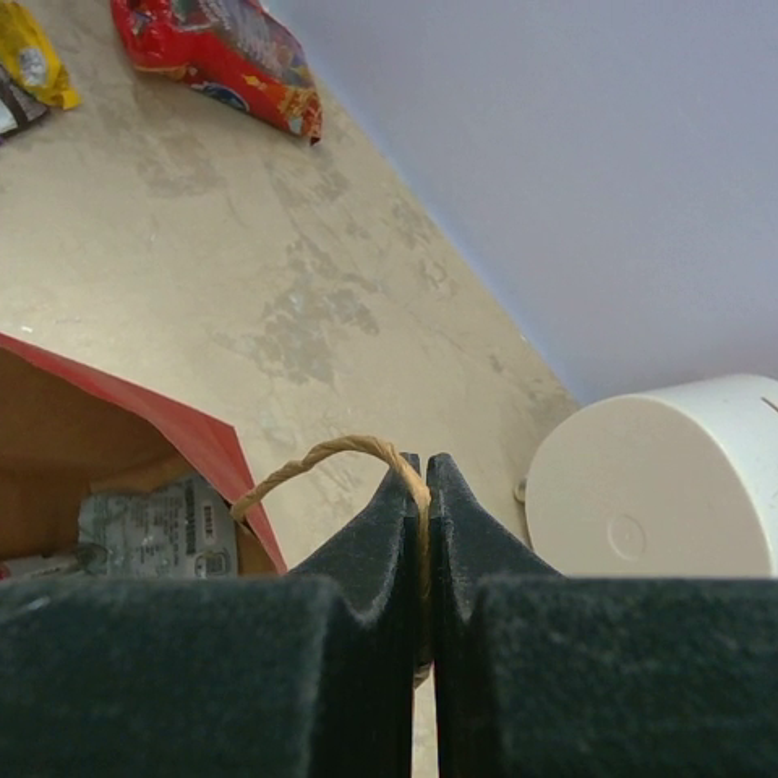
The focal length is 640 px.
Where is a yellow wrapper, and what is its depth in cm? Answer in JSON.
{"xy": [8, 28], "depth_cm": 54.3}
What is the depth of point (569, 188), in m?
0.677
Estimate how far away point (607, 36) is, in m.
0.592
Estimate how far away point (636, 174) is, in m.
0.631
